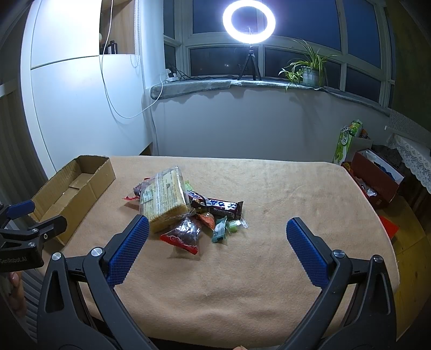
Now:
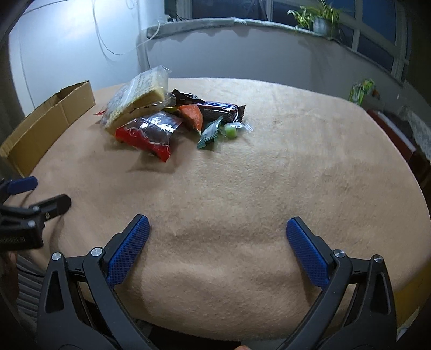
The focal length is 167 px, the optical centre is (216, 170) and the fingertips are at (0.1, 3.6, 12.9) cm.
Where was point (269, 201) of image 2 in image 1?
[256, 274]
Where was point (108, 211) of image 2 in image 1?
[161, 284]
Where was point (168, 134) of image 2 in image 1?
[195, 239]
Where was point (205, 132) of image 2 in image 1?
[216, 230]
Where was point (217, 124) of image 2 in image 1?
[224, 224]
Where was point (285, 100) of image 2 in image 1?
[274, 183]
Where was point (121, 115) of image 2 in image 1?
[157, 219]
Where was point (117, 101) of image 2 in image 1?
[149, 202]
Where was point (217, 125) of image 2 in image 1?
[224, 225]
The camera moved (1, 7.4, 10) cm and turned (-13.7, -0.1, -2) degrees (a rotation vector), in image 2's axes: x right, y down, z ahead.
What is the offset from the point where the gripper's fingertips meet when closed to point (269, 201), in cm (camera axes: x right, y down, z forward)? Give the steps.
In image 1: (256, 274)
Lens distortion: too large to triangulate
Estimated depth ≈ 12.4 cm
Right of the camera ≈ 4.2 cm
Down from the camera ≈ 2.4 cm
Offset = (right, down, depth) - fingertips = (4.2, 2.4, 12.4) - (0.1, 3.6, 12.9) = (4.1, -1.2, -0.5) cm
Between the fingers? maybe
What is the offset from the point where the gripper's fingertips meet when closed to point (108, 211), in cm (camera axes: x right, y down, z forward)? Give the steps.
In image 1: (161, 284)
Lens distortion: noticeable, but triangulation still works here
Corrected for the turn = (161, 284) rotated by (13.7, 0.1, 2) degrees = (165, 231)
Parallax in x = 165 - 108 = 57 px
Pixels from centre = 165 - 216 = -51 px
Depth = (focal length * move right - pixels from centre * move ahead) / parallax = (167 * 1 - (-51) * 10) / 57 = (167 - (-510)) / 57 = 677 / 57 = 11.9 cm
Right of the camera ≈ -9.3 cm
Down from the camera ≈ 3.6 cm
Offset = (right, down, depth) - fingertips = (-9.3, 3.6, 11.9) - (0.1, 3.6, 12.9) = (-9.4, 0.0, -1.0) cm
Between the fingers? no
